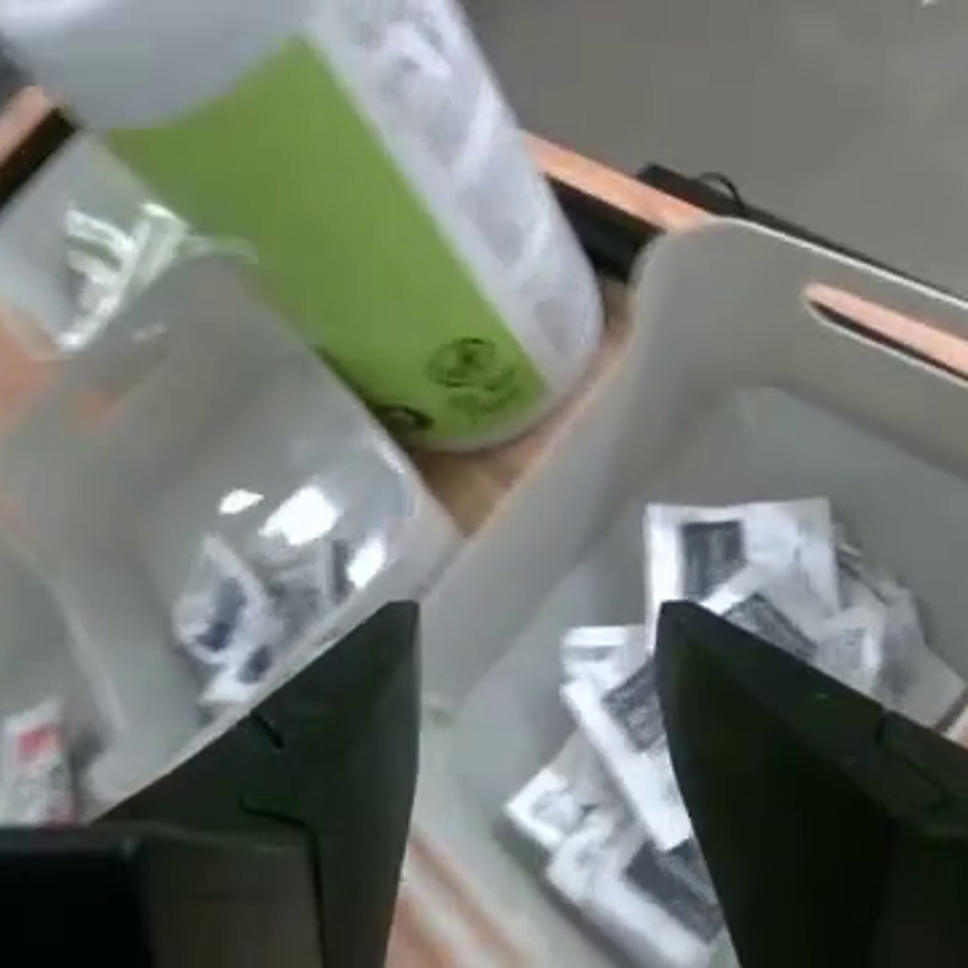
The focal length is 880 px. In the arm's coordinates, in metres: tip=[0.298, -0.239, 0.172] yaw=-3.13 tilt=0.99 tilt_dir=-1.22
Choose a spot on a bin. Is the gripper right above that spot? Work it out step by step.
Bin: pixel (754, 404)
Spot straight below the gripper: (787, 839)
Error right in the picture: about 0.015 m (as if seen from straight overhead; perspective puts the point's pixel left of the landing spot)
Error up in the picture: about 0.140 m
Picture right, in the arm's axes = (cos(yaw), sin(yaw)) = (cos(-3.13), sin(-3.13)) = (-1.000, -0.012)
Picture up, in the arm's axes = (-sin(yaw), cos(yaw)) = (0.012, -1.000)
Move = error right * picture right + error up * picture up = 0.015 * (-1.000, -0.012) + 0.140 * (0.012, -1.000) = (-0.013, -0.140) m
Goal = tip + move = (0.298, -0.239) + (-0.013, -0.140) = (0.285, -0.379) m
Length of the move = sqrt((-0.013)^2 + (-0.140)^2) = 0.141 m
Lined up (within 0.02 m)? 0.141 >= 0.02, so no
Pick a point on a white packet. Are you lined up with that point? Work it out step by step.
White packet: pixel (221, 614)
Spot straight below the gripper: (787, 839)
Error right in the picture: about -0.205 m
Error up in the picture: about 0.097 m
Picture right, in the arm's axes = (cos(yaw), sin(yaw)) = (cos(-3.13), sin(-3.13)) = (-1.000, -0.012)
Picture up, in the arm's axes = (-sin(yaw), cos(yaw)) = (0.012, -1.000)
Move = error right * picture right + error up * picture up = -0.205 * (-1.000, -0.012) + 0.097 * (0.012, -1.000) = (0.206, -0.095) m
Goal = tip + move = (0.298, -0.239) + (0.206, -0.095) = (0.504, -0.334) m
Length of the move = sqrt(0.206^2 + (-0.095)^2) = 0.227 m
Lined up (within 0.02 m)? 0.227 >= 0.02, so no
